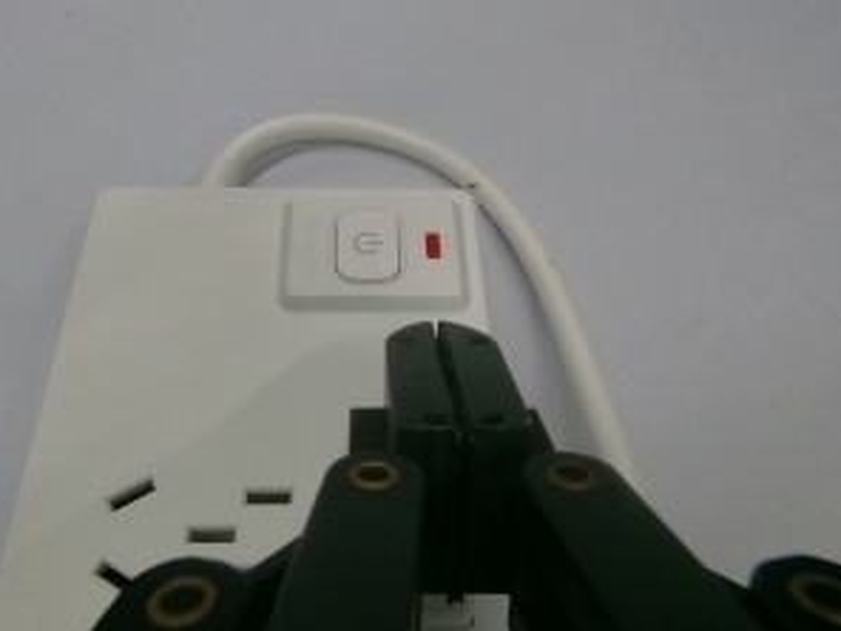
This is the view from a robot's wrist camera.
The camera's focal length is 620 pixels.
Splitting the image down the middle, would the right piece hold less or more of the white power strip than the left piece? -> less
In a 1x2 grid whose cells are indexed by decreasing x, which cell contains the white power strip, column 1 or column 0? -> column 1
